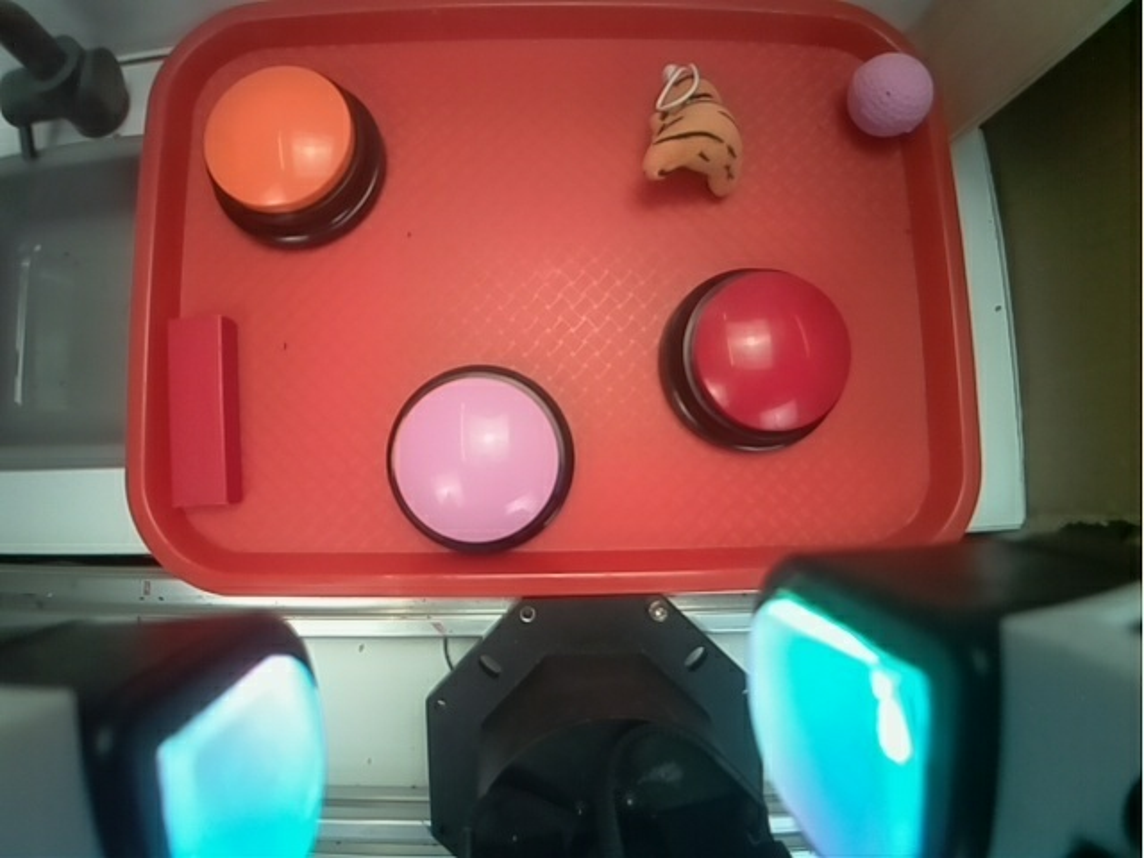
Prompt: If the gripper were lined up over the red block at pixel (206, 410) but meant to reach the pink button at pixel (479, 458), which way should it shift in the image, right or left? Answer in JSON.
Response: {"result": "right"}

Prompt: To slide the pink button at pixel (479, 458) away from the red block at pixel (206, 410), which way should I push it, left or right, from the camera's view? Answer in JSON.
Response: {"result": "right"}

